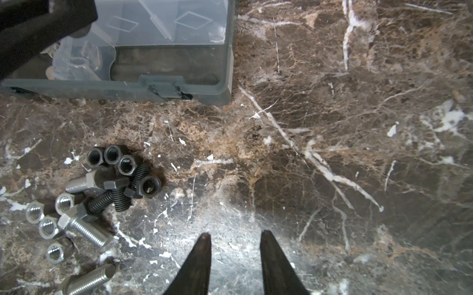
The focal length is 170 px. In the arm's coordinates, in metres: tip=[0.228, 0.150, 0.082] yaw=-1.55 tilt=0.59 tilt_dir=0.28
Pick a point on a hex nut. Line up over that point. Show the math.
Hex nut: at (59, 251)
Where the gripper would land: (248, 207)
Error right in the picture: about -0.205 m
Error up in the picture: about -0.046 m
Picture right, in the arm's axes = (cos(yaw), sin(yaw)) = (cos(-1.55), sin(-1.55)) = (0.021, -1.000)
Picture up, in the arm's axes = (-sin(yaw), cos(yaw)) = (1.000, 0.021)
Move = error right * picture right + error up * picture up = -0.205 * (0.021, -1.000) + (-0.046) * (1.000, 0.021) = (-0.050, 0.204) m
Target = tip + move = (0.228, 0.150) + (-0.050, 0.204) = (0.178, 0.354) m
Distance to move = sqrt((-0.050)^2 + 0.204^2) = 0.210 m
Lined up already (within 0.02 m)? 0.210 >= 0.02, so no
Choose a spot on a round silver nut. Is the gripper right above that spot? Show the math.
Round silver nut: at (50, 230)
Where the gripper would land: (248, 207)
Error right in the picture: about -0.224 m
Error up in the picture: about -0.027 m
Picture right, in the arm's axes = (cos(yaw), sin(yaw)) = (cos(-1.55), sin(-1.55)) = (0.021, -1.000)
Picture up, in the arm's axes = (-sin(yaw), cos(yaw)) = (1.000, 0.021)
Move = error right * picture right + error up * picture up = -0.224 * (0.021, -1.000) + (-0.027) * (1.000, 0.021) = (-0.032, 0.223) m
Target = tip + move = (0.228, 0.150) + (-0.032, 0.223) = (0.196, 0.373) m
Distance to move = sqrt((-0.032)^2 + 0.223^2) = 0.225 m
Lined up (within 0.02 m)? 0.225 >= 0.02, so no
